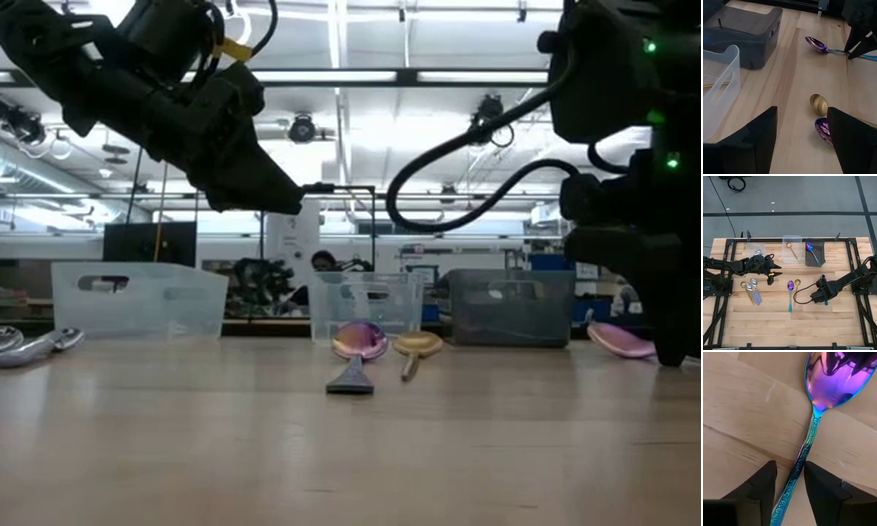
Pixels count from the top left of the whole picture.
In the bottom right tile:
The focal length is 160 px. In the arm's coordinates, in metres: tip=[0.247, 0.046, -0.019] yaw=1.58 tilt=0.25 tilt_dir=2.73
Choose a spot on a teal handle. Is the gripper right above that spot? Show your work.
Teal handle: pixel (804, 453)
Going straight down, the gripper lands at: (791, 466)
Gap right in the picture ~ 0.006 m
Gap up in the picture ~ 0.012 m
Picture right, in the arm's axes = (cos(yaw), sin(yaw)) = (cos(1.58), sin(1.58)) = (-0.009, 1.000)
Picture up, in the arm's axes = (-sin(yaw), cos(yaw)) = (-1.000, -0.009)
Move = gap right * picture right + gap up * picture up = 0.006 * (-0.009, 1.000) + 0.012 * (-1.000, -0.009) = (-0.012, 0.006) m
Goal = tip + move = (0.247, 0.046) + (-0.012, 0.006) = (0.235, 0.052) m
Distance to move = sqrt((-0.012)**2 + 0.006**2) = 0.013 m
Lined up (within 0.02 m)? 0.013 < 0.02, so yes
